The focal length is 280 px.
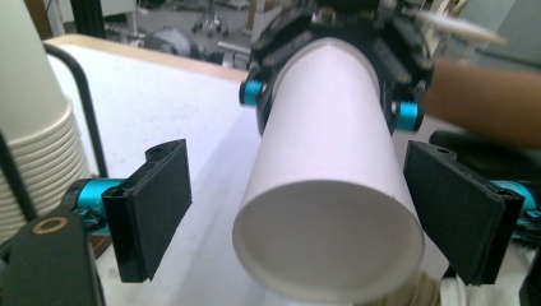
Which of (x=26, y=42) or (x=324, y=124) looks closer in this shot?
(x=324, y=124)

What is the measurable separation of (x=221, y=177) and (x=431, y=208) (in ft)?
0.778

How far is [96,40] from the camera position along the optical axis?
1.968 ft

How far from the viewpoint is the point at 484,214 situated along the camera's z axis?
6.3 cm

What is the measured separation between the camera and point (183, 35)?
6.443 feet

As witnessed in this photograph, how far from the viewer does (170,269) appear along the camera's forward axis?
204 mm

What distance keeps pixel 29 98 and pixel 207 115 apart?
256mm

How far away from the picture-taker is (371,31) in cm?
18.9

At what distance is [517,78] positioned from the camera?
0.273 meters

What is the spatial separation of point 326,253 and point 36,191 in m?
0.174

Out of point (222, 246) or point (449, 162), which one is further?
point (222, 246)

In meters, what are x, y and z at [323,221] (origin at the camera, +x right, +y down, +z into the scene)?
(0.013, 0.017, 0.071)

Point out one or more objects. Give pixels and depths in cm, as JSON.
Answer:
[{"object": "cup", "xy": [331, 139], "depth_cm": 7.8}]

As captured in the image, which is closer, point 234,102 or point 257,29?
point 234,102

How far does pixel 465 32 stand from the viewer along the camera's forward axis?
195.8cm

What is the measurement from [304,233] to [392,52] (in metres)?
0.161

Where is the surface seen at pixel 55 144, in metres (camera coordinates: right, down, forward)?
(-0.125, -0.005, 0.160)

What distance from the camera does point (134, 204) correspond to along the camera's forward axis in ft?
0.216
